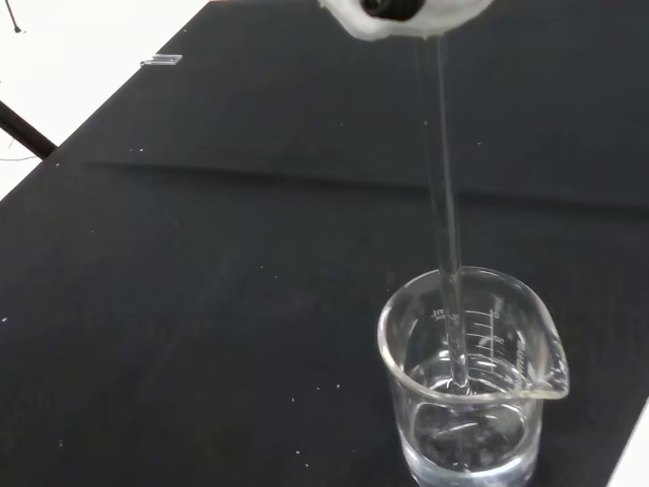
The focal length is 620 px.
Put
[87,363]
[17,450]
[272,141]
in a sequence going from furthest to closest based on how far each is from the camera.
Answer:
1. [272,141]
2. [87,363]
3. [17,450]

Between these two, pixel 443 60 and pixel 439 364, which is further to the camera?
pixel 443 60

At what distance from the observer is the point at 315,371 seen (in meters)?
0.362

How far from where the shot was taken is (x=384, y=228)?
43.9cm

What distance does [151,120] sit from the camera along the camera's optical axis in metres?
0.604

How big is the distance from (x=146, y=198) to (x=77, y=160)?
10.7 centimetres

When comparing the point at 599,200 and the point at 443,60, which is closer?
the point at 599,200

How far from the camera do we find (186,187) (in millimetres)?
515

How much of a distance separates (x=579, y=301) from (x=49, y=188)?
0.440 meters

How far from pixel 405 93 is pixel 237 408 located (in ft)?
1.091

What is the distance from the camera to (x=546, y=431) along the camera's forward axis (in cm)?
31.3

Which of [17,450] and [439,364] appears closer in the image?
[439,364]

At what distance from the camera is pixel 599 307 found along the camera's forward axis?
0.361 metres

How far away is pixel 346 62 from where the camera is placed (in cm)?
62.1

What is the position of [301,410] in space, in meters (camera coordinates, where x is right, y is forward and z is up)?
(-0.014, 0.345, -0.092)

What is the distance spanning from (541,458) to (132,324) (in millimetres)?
263

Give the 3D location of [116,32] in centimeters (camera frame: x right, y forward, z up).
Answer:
(-89.9, 266.1, 90.2)

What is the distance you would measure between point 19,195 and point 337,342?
1.120 feet

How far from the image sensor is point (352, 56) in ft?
2.059

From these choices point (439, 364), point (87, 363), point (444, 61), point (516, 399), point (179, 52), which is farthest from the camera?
point (179, 52)

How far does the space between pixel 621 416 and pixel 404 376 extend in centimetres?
14.2

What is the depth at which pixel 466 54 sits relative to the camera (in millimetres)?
591

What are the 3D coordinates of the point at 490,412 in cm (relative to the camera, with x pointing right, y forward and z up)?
(6.3, 24.3, -6.6)
